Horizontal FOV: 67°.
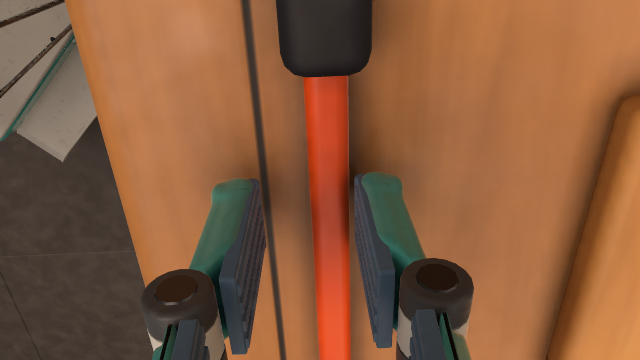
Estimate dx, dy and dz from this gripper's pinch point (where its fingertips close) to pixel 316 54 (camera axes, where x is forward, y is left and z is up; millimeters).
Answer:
(-24, -2, 45)

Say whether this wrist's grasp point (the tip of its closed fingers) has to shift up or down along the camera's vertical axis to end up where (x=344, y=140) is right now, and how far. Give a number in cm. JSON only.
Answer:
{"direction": "up", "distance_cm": 2.8}

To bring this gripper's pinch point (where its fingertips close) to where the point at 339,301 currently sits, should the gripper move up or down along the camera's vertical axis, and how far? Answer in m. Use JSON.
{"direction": "down", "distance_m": 0.025}

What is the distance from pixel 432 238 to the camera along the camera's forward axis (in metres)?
0.168

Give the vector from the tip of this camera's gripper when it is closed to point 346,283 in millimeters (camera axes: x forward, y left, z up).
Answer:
(27, -12, -18)

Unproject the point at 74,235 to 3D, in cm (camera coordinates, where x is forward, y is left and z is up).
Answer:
(128.9, 64.8, -14.6)

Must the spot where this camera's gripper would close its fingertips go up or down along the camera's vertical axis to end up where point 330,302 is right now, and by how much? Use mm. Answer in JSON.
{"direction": "down", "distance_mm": 25}

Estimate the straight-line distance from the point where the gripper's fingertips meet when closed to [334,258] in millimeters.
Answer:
24

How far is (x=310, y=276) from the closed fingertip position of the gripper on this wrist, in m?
0.044

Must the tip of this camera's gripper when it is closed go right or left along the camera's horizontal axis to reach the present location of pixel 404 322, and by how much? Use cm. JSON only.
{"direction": "right", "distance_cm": 2.1}

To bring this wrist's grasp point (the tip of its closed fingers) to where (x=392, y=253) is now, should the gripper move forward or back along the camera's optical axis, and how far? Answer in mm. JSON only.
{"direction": "back", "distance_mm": 24}

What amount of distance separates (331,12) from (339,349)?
0.396 ft

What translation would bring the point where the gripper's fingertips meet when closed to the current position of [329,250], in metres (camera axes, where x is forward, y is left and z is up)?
(0.019, -0.006, -0.006)

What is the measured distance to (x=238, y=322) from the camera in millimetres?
111

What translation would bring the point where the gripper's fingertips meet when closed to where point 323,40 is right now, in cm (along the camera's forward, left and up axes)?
(-2.6, -0.4, 4.8)

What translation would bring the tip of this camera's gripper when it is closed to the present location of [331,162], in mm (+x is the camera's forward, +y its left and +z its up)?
(3, -6, 21)

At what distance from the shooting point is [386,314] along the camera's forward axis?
0.363 feet

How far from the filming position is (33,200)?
4.041ft
